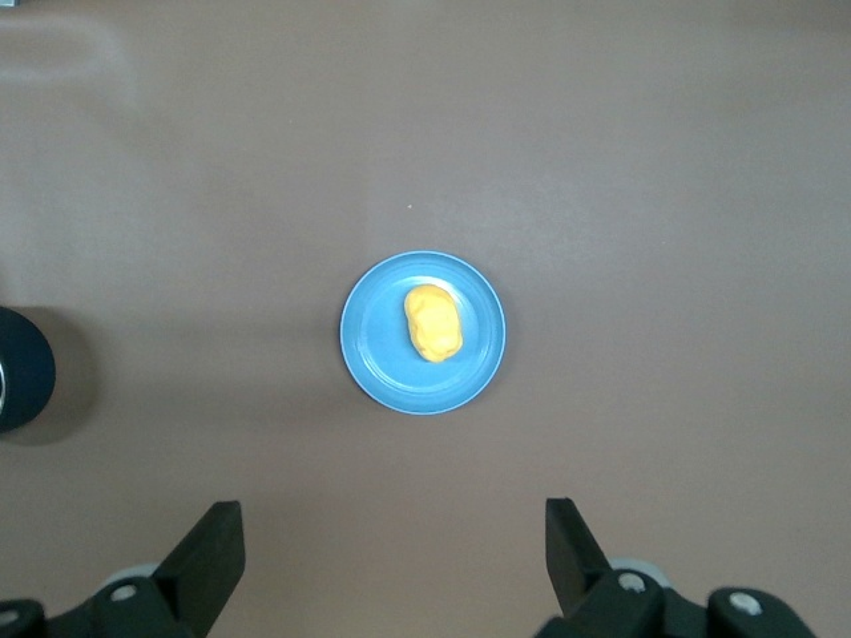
Prompt: How far sideways, vertically and forward or back is the lumpy yellow potato from the tool tip?
Response: Right 1.9 centimetres / up 1.7 centimetres / forward 42.7 centimetres

